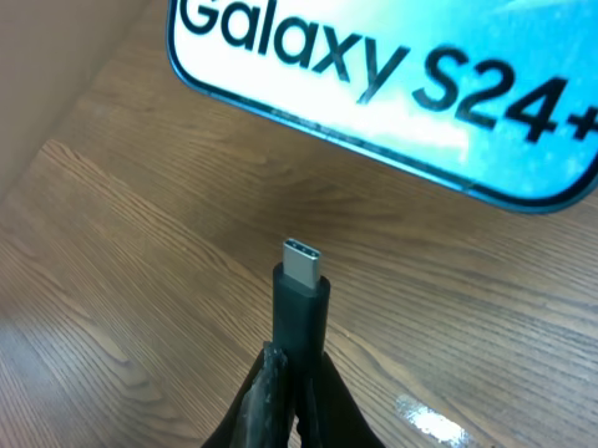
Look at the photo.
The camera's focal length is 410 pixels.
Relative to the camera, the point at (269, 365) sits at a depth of 3 inches.
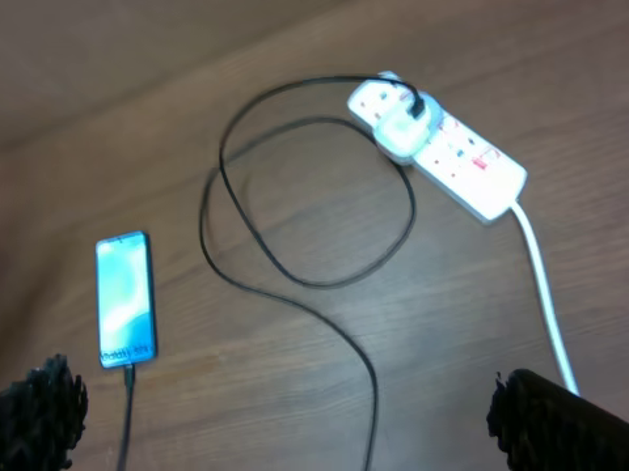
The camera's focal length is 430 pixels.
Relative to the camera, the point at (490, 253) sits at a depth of 17 inches.
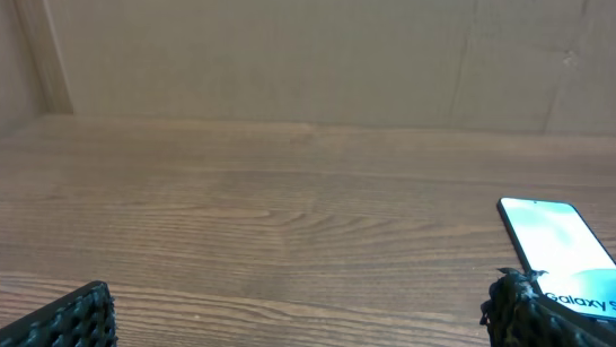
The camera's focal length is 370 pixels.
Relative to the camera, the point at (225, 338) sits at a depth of 11 inches.
